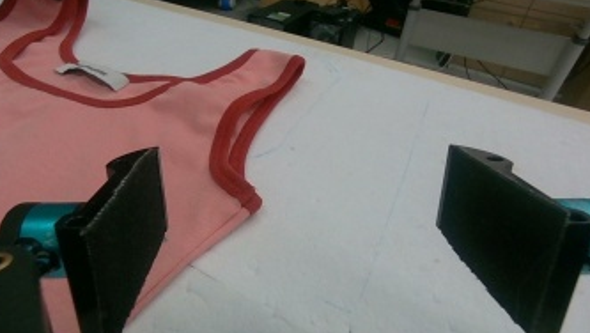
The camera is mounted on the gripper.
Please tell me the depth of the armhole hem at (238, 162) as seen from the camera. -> 207 millimetres
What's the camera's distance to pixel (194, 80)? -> 267 millimetres
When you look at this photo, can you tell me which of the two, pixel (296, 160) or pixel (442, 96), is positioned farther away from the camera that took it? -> pixel (442, 96)
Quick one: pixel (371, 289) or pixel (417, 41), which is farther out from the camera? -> pixel (417, 41)
